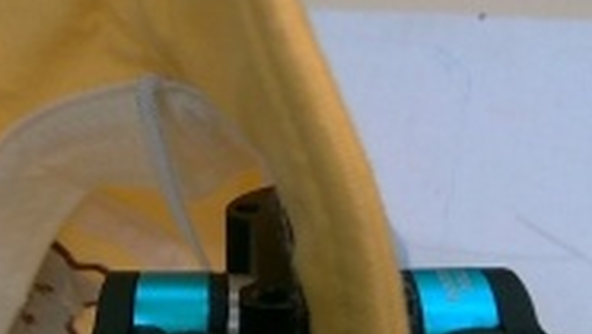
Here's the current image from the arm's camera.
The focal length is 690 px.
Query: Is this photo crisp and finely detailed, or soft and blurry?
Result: Soft and blurry
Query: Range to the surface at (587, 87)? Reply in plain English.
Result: Maybe 319 mm.
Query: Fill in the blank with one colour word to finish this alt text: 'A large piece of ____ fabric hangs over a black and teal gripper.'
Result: Yellow
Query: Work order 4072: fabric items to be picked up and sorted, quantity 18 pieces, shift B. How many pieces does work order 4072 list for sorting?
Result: Work order 4072 lists 18 pieces.
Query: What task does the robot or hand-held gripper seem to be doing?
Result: Handling a fabric item
